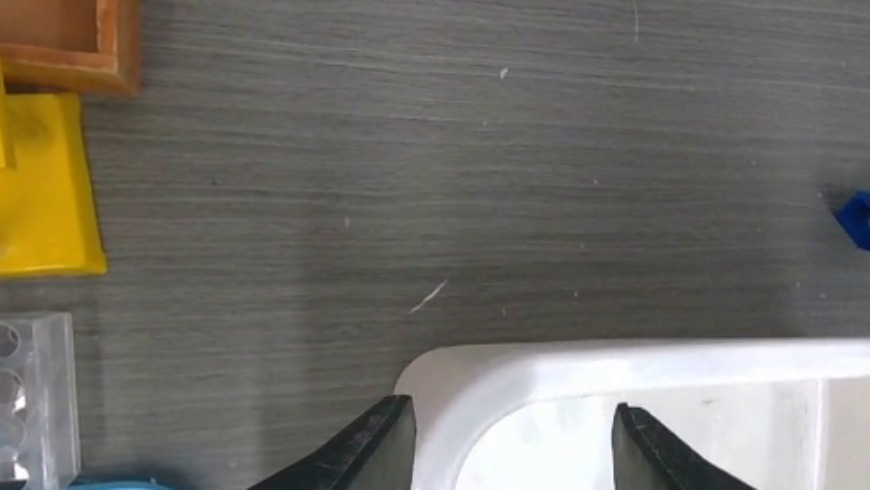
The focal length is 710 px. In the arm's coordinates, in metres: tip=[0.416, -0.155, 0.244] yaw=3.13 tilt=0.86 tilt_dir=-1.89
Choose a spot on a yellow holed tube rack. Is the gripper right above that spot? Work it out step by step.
Yellow holed tube rack: pixel (20, 194)
Where the gripper would land: (453, 382)
Offset right in the picture ≈ -0.146 m
Offset up in the picture ≈ 0.062 m
Picture right, in the arm's axes = (cos(yaw), sin(yaw)) = (cos(3.13), sin(3.13)) = (-1.000, 0.012)
Picture up, in the arm's axes = (-sin(yaw), cos(yaw)) = (-0.012, -1.000)
Move = offset right * picture right + offset up * picture up = -0.146 * (-1.000, 0.012) + 0.062 * (-0.012, -1.000) = (0.145, -0.064) m
Goal = tip + move = (0.416, -0.155) + (0.145, -0.064) = (0.561, -0.219) m
Length of the move = sqrt(0.145^2 + (-0.064)^2) = 0.158 m
Lined up (within 0.02 m)? 0.158 >= 0.02, so no
